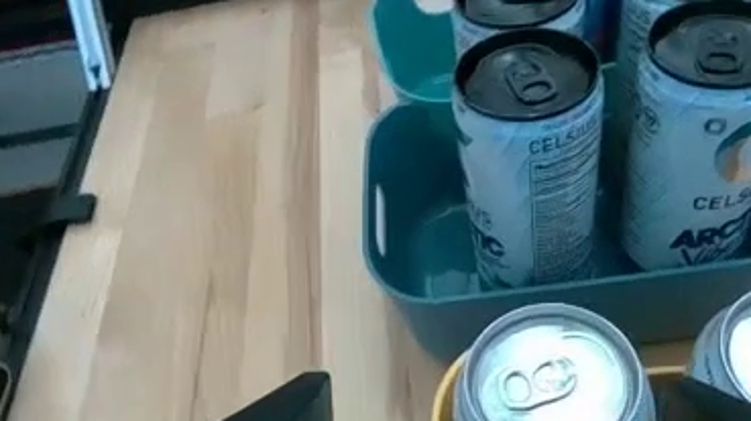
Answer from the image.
How much space is there between your fingertips and the can near [721, 59]? Round it.
It's 18cm.

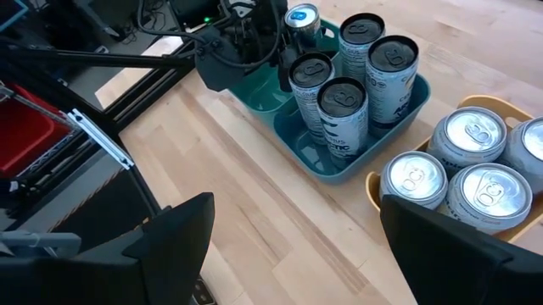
How much space is there between your fingertips and the can near [487, 202]? Round it.
It's 24cm.

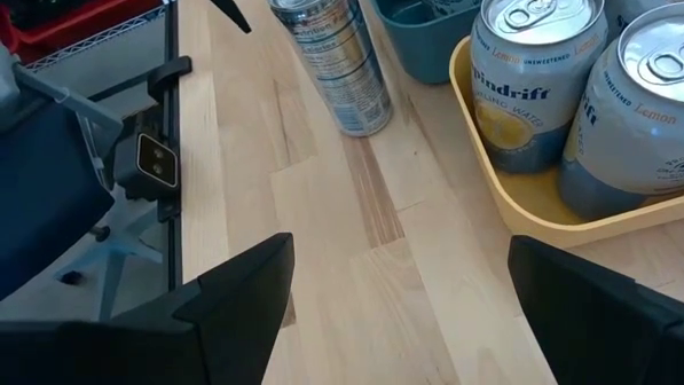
How much space is there between your fingertips and the blue-and-silver can near [650, 139]? Round it.
It's 12cm.

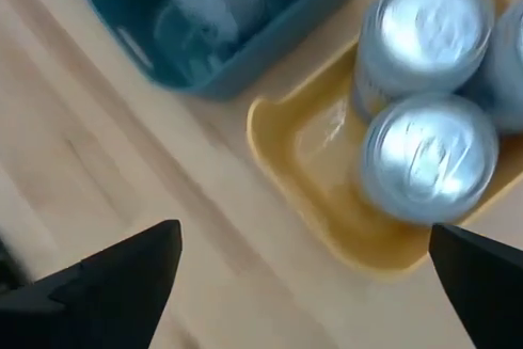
How much space is there between your fingertips and the silver-topped soda can near [430, 143]? Round it.
It's 9cm.

